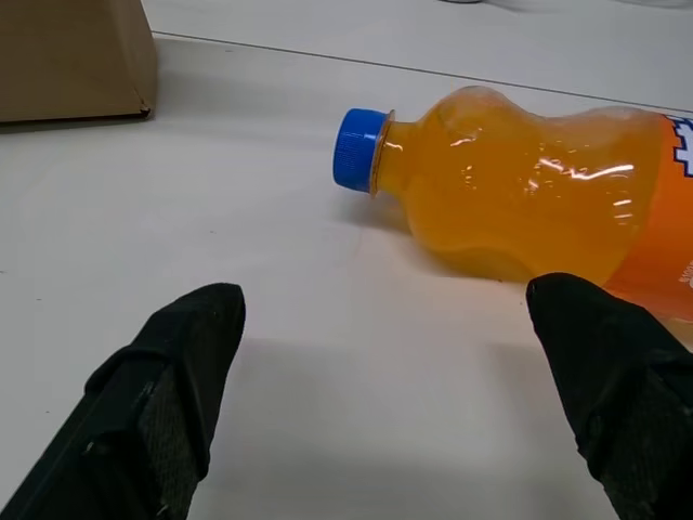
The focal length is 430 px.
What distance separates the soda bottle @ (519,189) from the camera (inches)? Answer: around 5.0 inches
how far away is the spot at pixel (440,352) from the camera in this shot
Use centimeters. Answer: around 13.6 centimeters
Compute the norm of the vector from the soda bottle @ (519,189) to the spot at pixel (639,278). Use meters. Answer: around 0.044 meters
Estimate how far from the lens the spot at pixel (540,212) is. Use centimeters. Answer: around 12.7 centimeters
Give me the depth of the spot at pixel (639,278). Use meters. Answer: around 0.124 meters
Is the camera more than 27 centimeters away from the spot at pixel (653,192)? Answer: no
